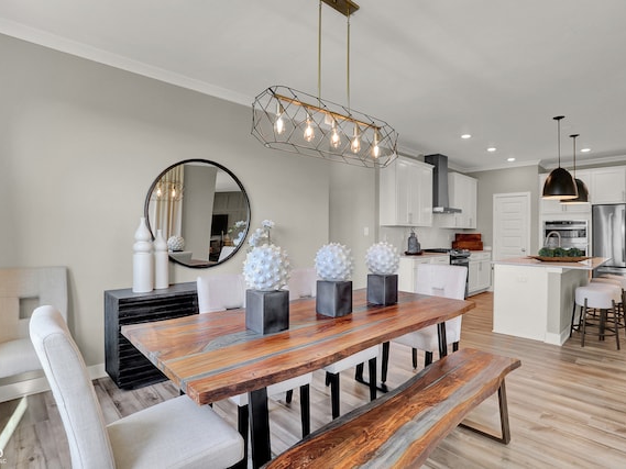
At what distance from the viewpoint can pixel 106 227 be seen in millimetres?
2999

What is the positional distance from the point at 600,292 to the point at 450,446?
282 cm

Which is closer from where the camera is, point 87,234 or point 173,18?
point 173,18

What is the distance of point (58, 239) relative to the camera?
110 inches

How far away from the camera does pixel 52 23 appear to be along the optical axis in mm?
2574

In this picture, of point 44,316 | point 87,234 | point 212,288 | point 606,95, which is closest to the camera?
point 44,316

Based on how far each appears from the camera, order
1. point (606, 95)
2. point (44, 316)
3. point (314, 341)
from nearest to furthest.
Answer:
point (44, 316), point (314, 341), point (606, 95)

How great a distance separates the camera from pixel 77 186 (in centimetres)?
287

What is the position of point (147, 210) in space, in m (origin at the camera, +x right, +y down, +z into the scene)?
(-1.47, -0.22, 3.20)

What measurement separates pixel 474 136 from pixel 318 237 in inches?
112

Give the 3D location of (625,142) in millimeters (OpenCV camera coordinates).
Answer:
(4837, -1430, 5301)

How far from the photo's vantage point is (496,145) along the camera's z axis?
5633mm

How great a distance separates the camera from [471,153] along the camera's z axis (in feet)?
20.3

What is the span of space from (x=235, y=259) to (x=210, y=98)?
1.66 metres

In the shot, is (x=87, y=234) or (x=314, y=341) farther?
(x=87, y=234)

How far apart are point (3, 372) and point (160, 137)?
2074 mm

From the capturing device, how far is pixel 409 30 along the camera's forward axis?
8.30ft

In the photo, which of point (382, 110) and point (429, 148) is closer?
point (382, 110)

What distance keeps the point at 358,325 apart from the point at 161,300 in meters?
1.95

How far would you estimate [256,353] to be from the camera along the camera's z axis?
130 cm

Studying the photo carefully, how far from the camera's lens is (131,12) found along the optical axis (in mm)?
2419

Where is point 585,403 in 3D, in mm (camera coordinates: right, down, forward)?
(1939, 1203, 2442)

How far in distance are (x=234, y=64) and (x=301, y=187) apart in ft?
5.34
